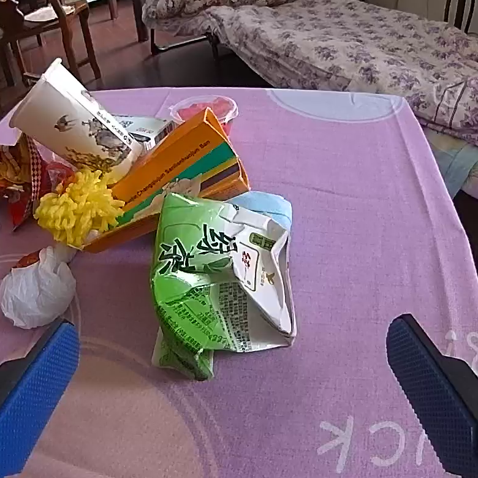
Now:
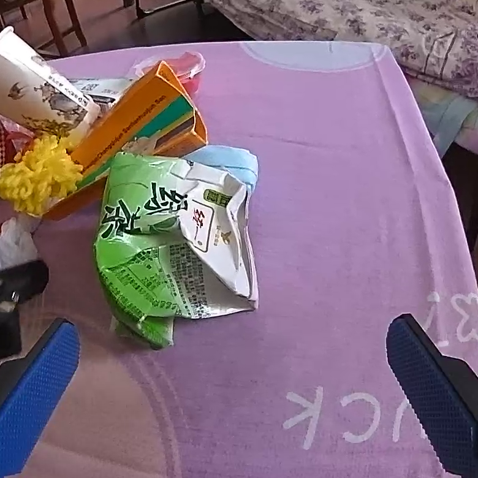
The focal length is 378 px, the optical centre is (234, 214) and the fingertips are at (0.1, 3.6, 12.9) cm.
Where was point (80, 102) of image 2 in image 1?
[125, 140]
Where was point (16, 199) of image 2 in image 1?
[57, 229]
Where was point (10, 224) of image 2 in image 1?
[48, 253]
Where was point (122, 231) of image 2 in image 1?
[177, 269]
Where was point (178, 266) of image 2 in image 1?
[226, 303]
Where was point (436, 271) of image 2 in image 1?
[452, 311]
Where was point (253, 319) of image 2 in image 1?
[289, 354]
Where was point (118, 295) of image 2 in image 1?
[177, 328]
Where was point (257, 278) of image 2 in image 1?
[295, 316]
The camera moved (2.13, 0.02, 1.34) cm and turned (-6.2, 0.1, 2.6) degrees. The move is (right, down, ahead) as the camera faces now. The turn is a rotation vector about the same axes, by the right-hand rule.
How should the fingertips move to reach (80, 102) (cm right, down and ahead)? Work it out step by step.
In image 1: (125, 140)
Lens distortion: too large to triangulate
Depth by eye: about 20.5 cm
Right of the camera: about -9.2 cm
Down from the camera: about -6.7 cm
From the fingertips = (right, down, depth) - fingertips = (-9.2, -6.7, 20.5) - (0.1, 3.6, 12.9) = (-9.3, -10.3, 7.6) cm
Between the fingers? no
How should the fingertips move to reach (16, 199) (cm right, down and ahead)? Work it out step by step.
In image 1: (57, 229)
Lens distortion: too large to triangulate
Depth by eye: about 19.0 cm
Right of the camera: about -12.5 cm
Down from the camera: about -0.8 cm
From the fingertips = (right, down, depth) - fingertips = (-12.5, -0.8, 19.0) - (0.1, 3.6, 12.9) = (-12.6, -4.4, 6.1) cm
Between the fingers? no
